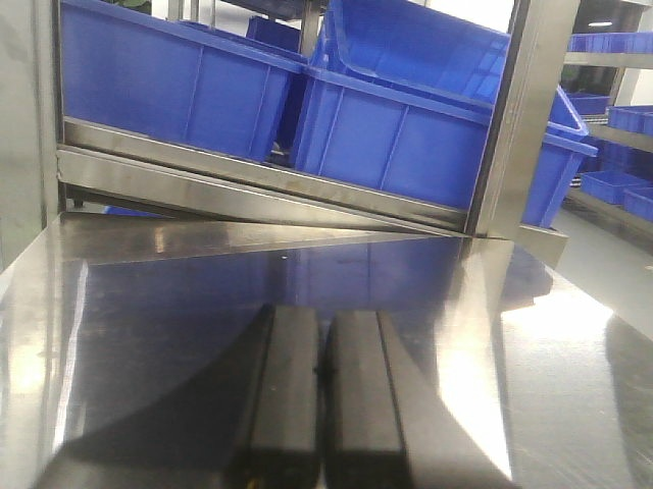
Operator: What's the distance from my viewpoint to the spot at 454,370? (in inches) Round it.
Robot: 15 in
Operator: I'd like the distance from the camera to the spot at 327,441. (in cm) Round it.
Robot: 7 cm
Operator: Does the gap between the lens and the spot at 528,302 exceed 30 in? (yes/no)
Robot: no
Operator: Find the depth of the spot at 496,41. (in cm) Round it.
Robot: 100 cm
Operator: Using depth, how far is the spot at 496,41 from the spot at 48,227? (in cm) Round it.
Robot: 87 cm
